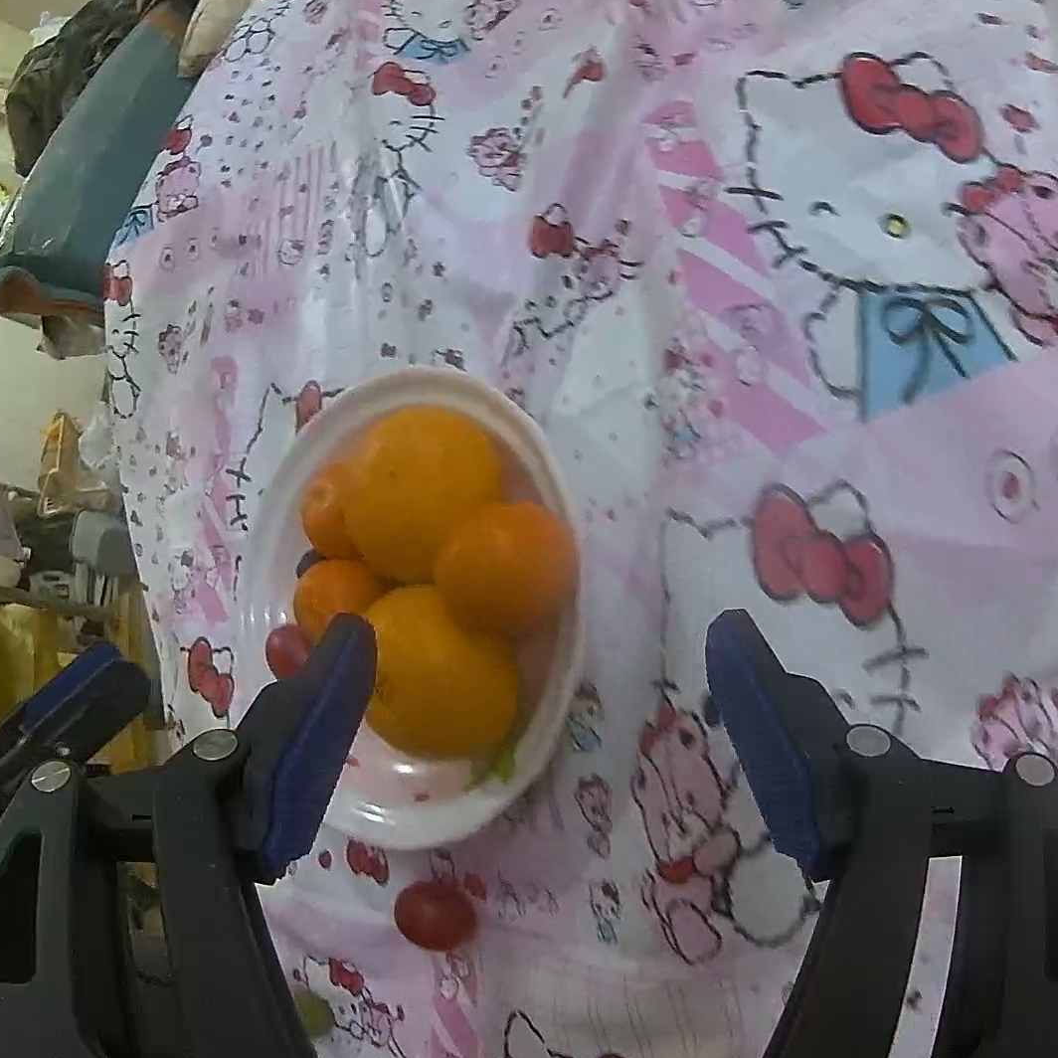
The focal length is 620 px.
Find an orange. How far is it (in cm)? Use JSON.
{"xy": [506, 565], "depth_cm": 17.3}
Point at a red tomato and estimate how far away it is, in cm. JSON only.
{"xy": [435, 915], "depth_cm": 19.0}
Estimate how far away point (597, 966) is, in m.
0.160
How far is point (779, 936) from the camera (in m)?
0.132
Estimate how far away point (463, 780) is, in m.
0.206
